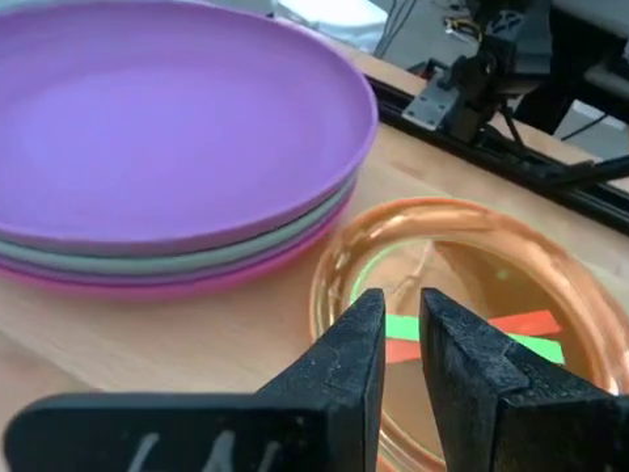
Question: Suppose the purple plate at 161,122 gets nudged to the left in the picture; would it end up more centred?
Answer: No.

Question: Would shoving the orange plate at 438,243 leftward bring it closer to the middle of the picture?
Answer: Yes.

